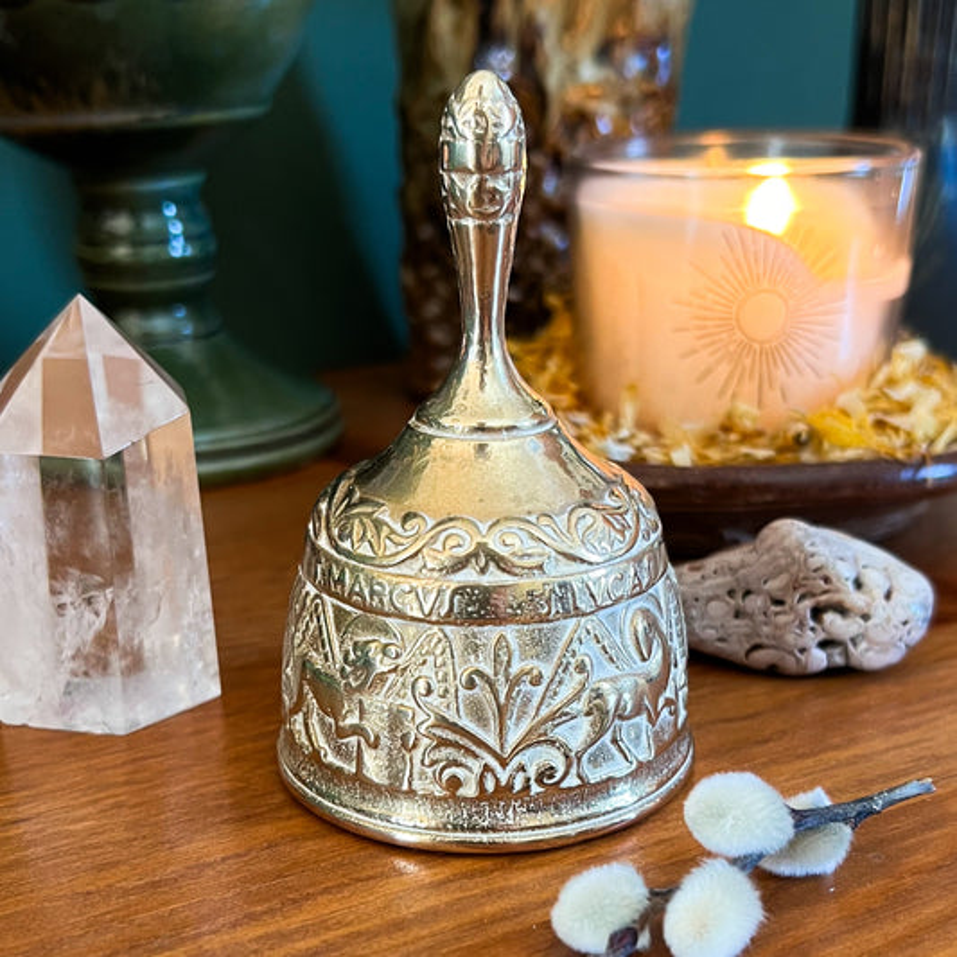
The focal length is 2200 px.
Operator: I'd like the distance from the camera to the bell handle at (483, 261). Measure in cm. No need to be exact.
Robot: About 35 cm.
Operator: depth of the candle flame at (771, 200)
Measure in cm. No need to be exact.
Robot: I'd say 45 cm.
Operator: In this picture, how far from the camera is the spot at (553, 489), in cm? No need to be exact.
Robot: Maybe 35 cm.
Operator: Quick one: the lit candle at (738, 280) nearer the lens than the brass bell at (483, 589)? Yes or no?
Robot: no
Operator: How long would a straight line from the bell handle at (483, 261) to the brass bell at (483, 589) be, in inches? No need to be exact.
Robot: Best guess: 2 in.
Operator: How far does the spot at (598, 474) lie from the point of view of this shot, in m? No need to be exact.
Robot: I'd estimate 0.36 m.
